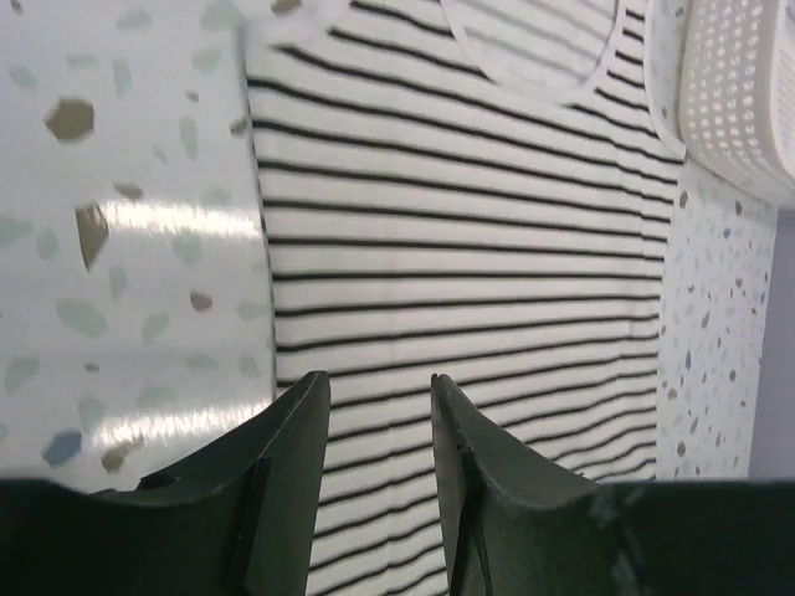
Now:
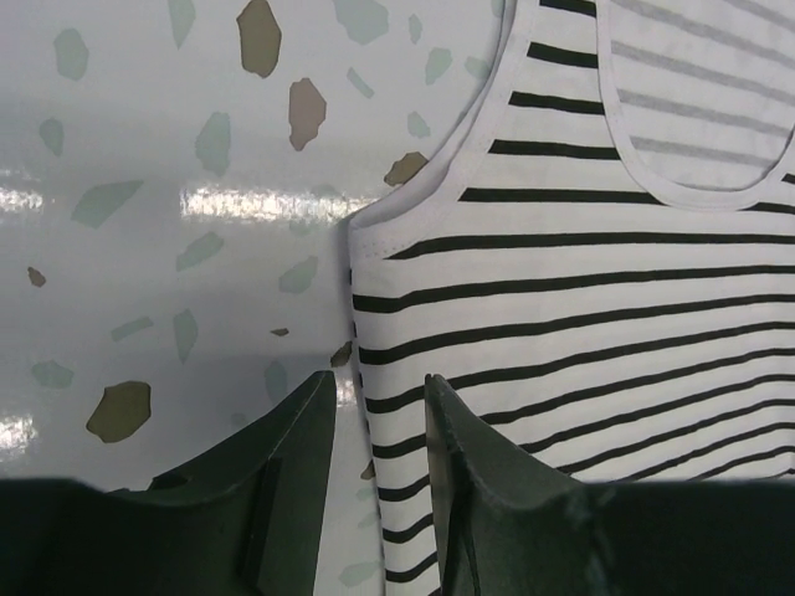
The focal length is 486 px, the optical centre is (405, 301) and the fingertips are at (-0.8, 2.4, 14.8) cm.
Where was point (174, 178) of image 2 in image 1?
out of view
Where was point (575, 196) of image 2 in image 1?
[419, 58]
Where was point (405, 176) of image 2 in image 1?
[285, 7]
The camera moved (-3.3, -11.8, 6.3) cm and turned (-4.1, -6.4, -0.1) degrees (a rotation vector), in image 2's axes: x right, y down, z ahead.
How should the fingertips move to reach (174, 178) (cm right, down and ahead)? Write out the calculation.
In image 1: out of view, so can't triangulate
Estimated depth ≈ 13.2 cm
Right of the camera = (x − centre x) × depth / focal length = (174 − 405) × 13.2 / 486 = -6.3 cm
Down from the camera = (y − centre y) × depth / focal length = (178 − 301) × 13.2 / 486 = -3.3 cm
From the fingertips = (right, down, depth) − fingertips = (-6.3, -3.3, 13.2) − (-0.8, 2.4, 14.8) = (-5.5, -5.7, -1.6) cm
Between the fingers? no
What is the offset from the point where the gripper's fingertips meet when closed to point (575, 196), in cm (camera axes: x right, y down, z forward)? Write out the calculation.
In image 1: (419, 58)
Lens distortion: small
Without the rotation = (419, 58) rotated by (4.1, 6.4, 0.1) degrees = (476, 10)
Parallax in y = 10 − 196 = -186 px
Pixels from centre = 10 − 301 = -291 px
Depth = (focal length × move down − pixels from centre × move ahead) / parallax = (486 × (-11.8) − (-291) × 6.3) / (-186) = (-5734.8 − (-1833.3)) / (-186) = -3901.5 / (-186) = 21.0 cm
Right of the camera = (x − centre x) × depth / focal length = (575 − 405) × 21.0 / 486 = 7.3 cm
Down from the camera = (y − centre y) × depth / focal length = (196 − 301) × 21.0 / 486 = -4.5 cm
From the fingertips = (right, down, depth) − fingertips = (7.3, -4.5, 21.0) − (-0.8, 2.4, 14.8) = (8.1, -6.9, 6.2) cm
Between the fingers? no
